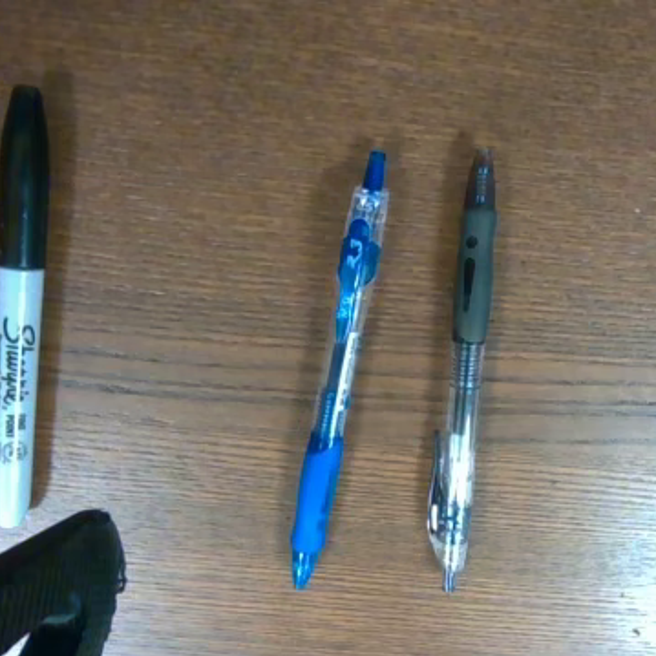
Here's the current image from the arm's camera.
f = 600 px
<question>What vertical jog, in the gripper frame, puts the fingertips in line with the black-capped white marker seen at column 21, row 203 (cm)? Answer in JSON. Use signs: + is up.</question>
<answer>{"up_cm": 3.1}</answer>
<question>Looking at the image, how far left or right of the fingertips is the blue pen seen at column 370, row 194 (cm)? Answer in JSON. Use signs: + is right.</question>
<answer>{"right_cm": -1.2}</answer>
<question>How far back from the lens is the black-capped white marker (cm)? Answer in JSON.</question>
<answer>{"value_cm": 16.6}</answer>
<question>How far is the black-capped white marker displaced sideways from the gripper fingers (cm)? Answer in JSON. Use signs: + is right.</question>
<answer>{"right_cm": -11.0}</answer>
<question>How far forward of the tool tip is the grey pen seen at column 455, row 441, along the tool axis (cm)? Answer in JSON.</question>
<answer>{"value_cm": 8.5}</answer>
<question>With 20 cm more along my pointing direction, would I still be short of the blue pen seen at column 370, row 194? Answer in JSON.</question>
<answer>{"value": false}</answer>
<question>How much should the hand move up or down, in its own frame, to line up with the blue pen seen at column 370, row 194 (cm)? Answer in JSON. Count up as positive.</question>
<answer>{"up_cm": 3.2}</answer>
